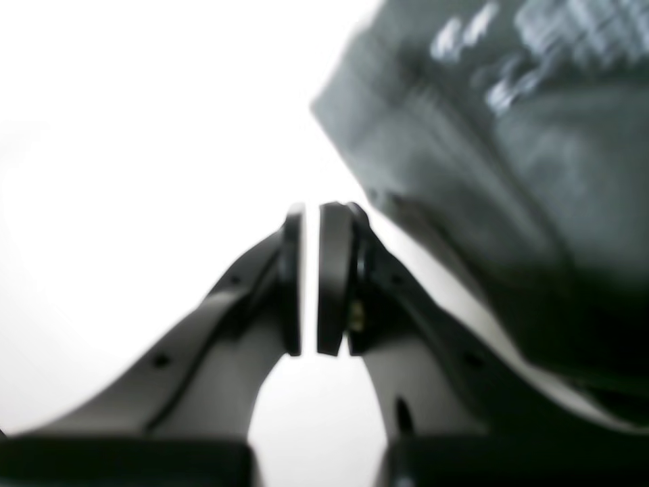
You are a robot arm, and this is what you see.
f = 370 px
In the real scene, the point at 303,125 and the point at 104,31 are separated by 11.9 centimeters, point to point.
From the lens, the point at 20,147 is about 23.2 centimeters away.
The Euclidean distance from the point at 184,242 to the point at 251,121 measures 7.8 centimeters.
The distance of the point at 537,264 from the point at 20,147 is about 29.8 centimeters.
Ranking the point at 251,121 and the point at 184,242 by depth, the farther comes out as the point at 184,242.
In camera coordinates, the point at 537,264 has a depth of 14.1 centimeters.
